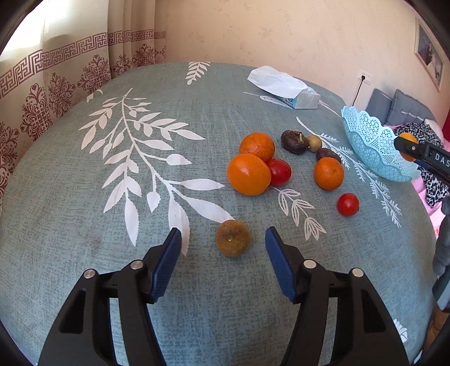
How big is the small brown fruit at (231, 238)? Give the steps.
Physical size ~ 2.6 cm
Endpoints: (217, 248), (247, 228)
Size in pixels = sqrt((247 - 217)**2 + (248 - 228)**2) = 36 px
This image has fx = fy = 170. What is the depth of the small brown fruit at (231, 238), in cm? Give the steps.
Depth = focal length * physical size / size in pixels = 170 * 2.6 / 36 = 12.3 cm
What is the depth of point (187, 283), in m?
0.106
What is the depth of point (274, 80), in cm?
30.9
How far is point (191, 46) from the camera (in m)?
0.811
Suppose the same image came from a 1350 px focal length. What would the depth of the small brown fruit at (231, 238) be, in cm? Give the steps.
Depth = focal length * physical size / size in pixels = 1350 * 2.6 / 36 = 97.5 cm
